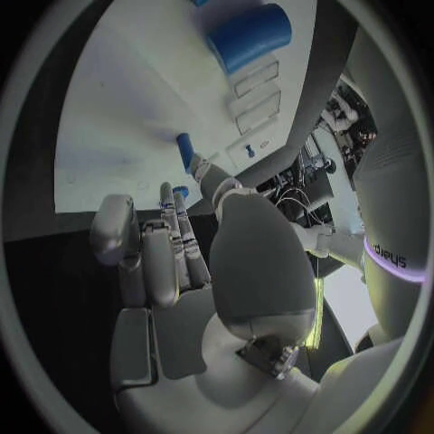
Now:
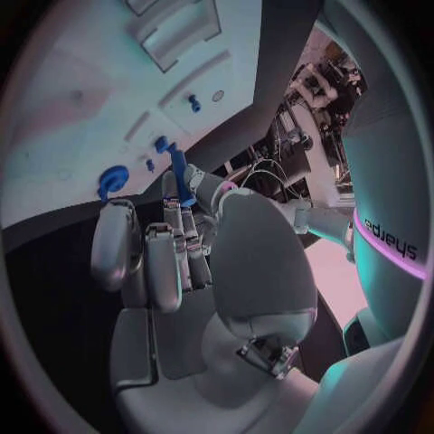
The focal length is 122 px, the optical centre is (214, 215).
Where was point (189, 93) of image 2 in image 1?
[247, 144]
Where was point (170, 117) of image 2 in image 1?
[230, 158]
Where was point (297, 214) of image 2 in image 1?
[319, 239]
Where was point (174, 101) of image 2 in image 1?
[237, 148]
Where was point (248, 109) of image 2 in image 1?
[282, 149]
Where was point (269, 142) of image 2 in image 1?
[294, 169]
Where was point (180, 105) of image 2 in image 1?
[240, 151]
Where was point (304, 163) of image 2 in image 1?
[326, 188]
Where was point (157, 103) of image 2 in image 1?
[225, 148]
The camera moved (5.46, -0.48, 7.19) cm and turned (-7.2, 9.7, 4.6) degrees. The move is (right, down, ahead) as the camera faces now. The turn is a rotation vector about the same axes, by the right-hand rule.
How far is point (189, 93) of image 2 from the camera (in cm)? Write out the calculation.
Match in image 1: (247, 144)
Lens distortion: too large to triangulate
Estimated depth: about 13.9 cm
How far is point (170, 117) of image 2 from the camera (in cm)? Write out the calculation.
Match in image 1: (230, 158)
Lens distortion: too large to triangulate
Estimated depth: about 16.4 cm
